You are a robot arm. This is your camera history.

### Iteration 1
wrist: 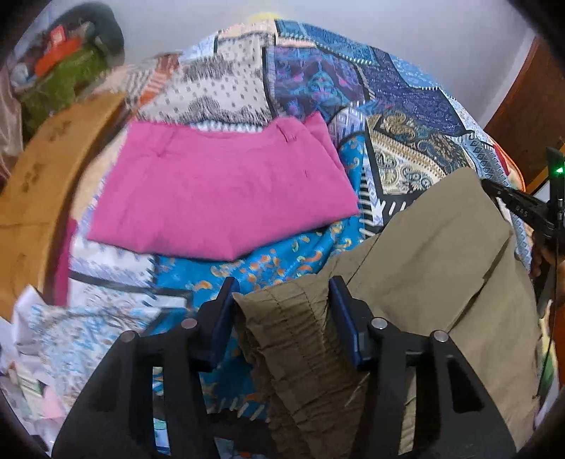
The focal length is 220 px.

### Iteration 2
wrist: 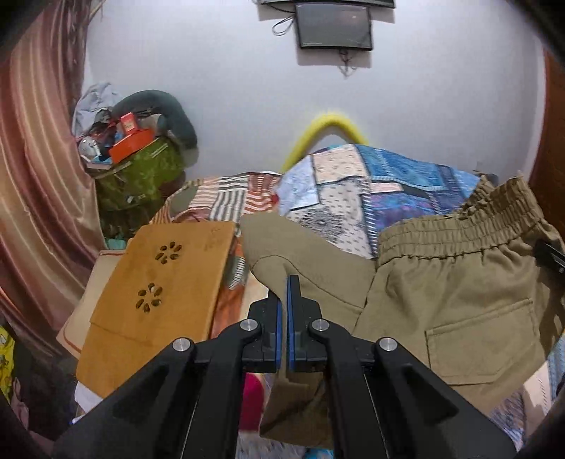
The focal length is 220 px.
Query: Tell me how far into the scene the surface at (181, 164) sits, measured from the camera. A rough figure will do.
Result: 130 cm
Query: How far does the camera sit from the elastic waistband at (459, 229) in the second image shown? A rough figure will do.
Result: 18 cm
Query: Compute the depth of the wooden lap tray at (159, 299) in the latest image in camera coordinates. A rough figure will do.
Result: 38 cm
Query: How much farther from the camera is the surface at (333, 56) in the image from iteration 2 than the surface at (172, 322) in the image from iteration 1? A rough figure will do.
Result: 76 cm
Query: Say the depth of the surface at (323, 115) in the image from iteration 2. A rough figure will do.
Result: 114 cm
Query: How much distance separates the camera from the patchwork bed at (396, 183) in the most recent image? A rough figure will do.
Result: 47 cm
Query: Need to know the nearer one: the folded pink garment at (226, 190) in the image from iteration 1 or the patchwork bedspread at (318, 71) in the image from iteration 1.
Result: the folded pink garment
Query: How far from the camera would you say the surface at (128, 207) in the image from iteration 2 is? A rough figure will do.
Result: 106 cm
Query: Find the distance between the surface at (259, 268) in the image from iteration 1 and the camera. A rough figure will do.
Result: 15 cm
